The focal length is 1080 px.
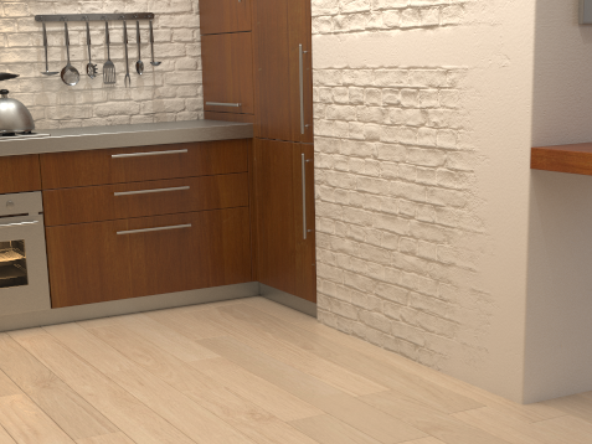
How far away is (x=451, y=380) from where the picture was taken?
13.8 ft

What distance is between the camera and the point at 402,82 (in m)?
4.39

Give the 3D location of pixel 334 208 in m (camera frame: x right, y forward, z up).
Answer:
(0.17, 4.95, 0.05)

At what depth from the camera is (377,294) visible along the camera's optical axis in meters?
4.68

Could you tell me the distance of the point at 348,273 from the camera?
4887 mm

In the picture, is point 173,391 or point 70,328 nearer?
point 173,391

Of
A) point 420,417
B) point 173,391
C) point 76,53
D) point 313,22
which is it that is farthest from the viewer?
point 76,53

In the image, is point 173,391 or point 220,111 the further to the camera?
point 220,111

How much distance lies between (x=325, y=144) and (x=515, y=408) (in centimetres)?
164

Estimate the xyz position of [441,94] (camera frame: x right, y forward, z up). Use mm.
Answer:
(542, 4173, 469)

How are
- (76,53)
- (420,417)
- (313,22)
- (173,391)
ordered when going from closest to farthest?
(420,417) < (173,391) < (313,22) < (76,53)

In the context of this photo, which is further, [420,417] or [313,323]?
[313,323]

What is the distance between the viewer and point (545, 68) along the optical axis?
3739 millimetres

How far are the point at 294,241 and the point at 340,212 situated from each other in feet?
1.57

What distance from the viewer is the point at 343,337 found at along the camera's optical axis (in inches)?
192

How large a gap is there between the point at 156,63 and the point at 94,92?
14.3 inches

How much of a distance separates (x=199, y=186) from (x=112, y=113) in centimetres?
73

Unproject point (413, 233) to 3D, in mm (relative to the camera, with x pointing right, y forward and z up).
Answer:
(473, 4404, -52)

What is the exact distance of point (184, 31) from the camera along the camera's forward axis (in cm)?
602

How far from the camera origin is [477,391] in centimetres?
406

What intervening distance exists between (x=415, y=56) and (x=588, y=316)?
3.92ft

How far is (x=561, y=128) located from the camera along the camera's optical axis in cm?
381

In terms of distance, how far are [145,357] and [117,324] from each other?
66 cm
